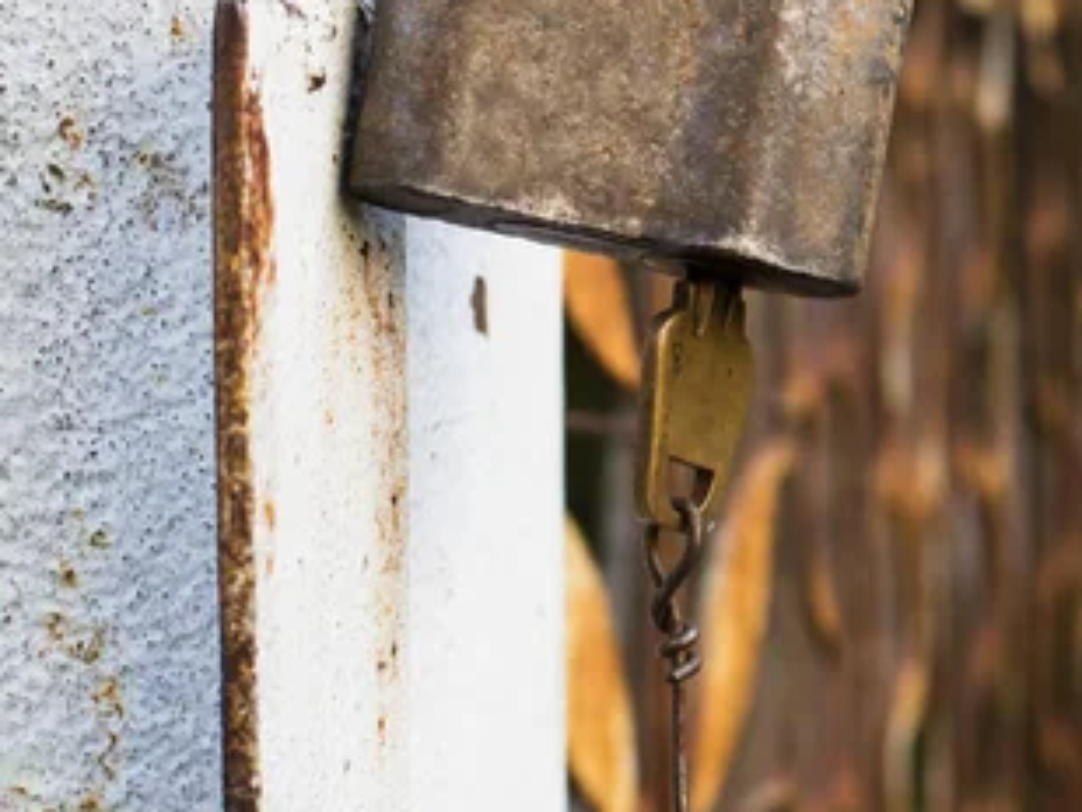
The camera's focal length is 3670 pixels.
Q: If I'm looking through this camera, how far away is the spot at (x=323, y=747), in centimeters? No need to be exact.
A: About 41 centimeters.
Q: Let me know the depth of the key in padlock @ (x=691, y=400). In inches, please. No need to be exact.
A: Roughly 17 inches.
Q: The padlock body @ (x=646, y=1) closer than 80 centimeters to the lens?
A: Yes
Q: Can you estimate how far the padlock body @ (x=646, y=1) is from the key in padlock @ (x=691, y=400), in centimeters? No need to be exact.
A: Estimated: 5 centimeters.
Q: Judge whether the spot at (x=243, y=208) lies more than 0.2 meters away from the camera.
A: Yes
